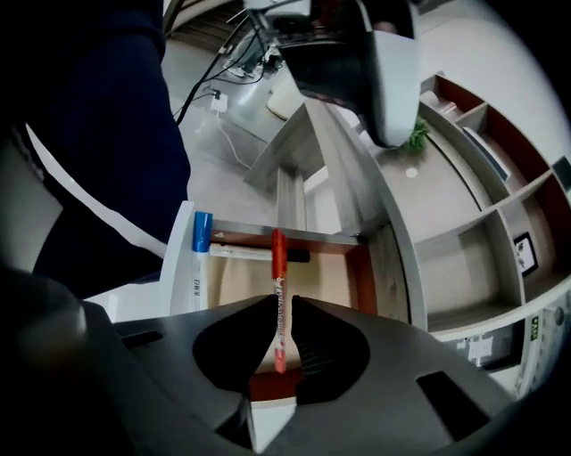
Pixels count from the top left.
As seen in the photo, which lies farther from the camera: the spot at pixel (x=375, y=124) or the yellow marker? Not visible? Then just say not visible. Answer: not visible
How far is the blue-capped white marker at (x=198, y=266) away from the spot at pixel (x=242, y=115)? Not visible? Then just say not visible. Answer: 61.4 inches.
Please report the distance between the lens and the spot at pixel (x=194, y=299). Answer: 4.5 inches.
The black-capped marker closer than 10 inches to the lens? Not visible? Then just say not visible. Answer: Yes.
